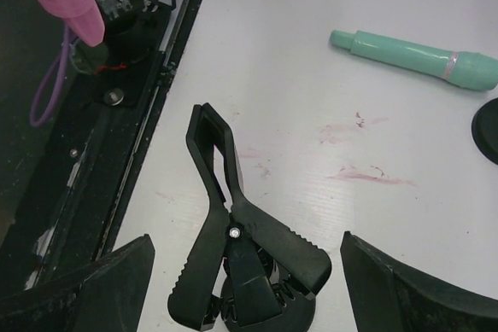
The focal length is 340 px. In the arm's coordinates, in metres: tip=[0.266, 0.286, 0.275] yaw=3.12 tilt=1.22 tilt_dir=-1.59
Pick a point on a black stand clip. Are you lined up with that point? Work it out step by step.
Black stand clip: pixel (278, 270)
Where the gripper would land if it went straight down: (246, 244)
Gap right in the picture ~ 0.012 m
Gap up in the picture ~ -0.017 m
Picture right, in the arm's axes = (cos(yaw), sin(yaw)) = (cos(3.12), sin(3.12)) = (-1.000, 0.022)
Picture up, in the arm's axes = (-sin(yaw), cos(yaw)) = (-0.022, -1.000)
Move = gap right * picture right + gap up * picture up = 0.012 * (-1.000, 0.022) + (-0.017) * (-0.022, -1.000) = (-0.012, 0.017) m
Target = tip + move = (0.266, 0.286) + (-0.012, 0.017) = (0.254, 0.303) m
Distance to move = sqrt((-0.012)**2 + 0.017**2) = 0.021 m
Lined up (within 0.02 m)? 0.021 >= 0.02, so no
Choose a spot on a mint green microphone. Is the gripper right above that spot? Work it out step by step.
Mint green microphone: pixel (469, 70)
Where the gripper would land if it went straight down: (246, 244)
Gap right in the picture ~ 0.281 m
Gap up in the picture ~ 0.277 m
Picture right, in the arm's axes = (cos(yaw), sin(yaw)) = (cos(3.12), sin(3.12)) = (-1.000, 0.022)
Picture up, in the arm's axes = (-sin(yaw), cos(yaw)) = (-0.022, -1.000)
Move = gap right * picture right + gap up * picture up = 0.281 * (-1.000, 0.022) + 0.277 * (-0.022, -1.000) = (-0.287, -0.271) m
Target = tip + move = (0.266, 0.286) + (-0.287, -0.271) = (-0.021, 0.015) m
Distance to move = sqrt((-0.287)**2 + (-0.271)**2) = 0.395 m
Lined up (within 0.02 m)? 0.395 >= 0.02, so no
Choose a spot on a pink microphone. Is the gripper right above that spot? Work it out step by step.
Pink microphone: pixel (76, 9)
Where the gripper would land if it went straight down: (246, 244)
Gap right in the picture ~ -0.097 m
Gap up in the picture ~ 0.135 m
Picture right, in the arm's axes = (cos(yaw), sin(yaw)) = (cos(3.12), sin(3.12)) = (-1.000, 0.022)
Picture up, in the arm's axes = (-sin(yaw), cos(yaw)) = (-0.022, -1.000)
Move = gap right * picture right + gap up * picture up = -0.097 * (-1.000, 0.022) + 0.135 * (-0.022, -1.000) = (0.094, -0.137) m
Target = tip + move = (0.266, 0.286) + (0.094, -0.137) = (0.360, 0.149) m
Distance to move = sqrt(0.094**2 + (-0.137)**2) = 0.166 m
Lined up (within 0.02 m)? 0.166 >= 0.02, so no
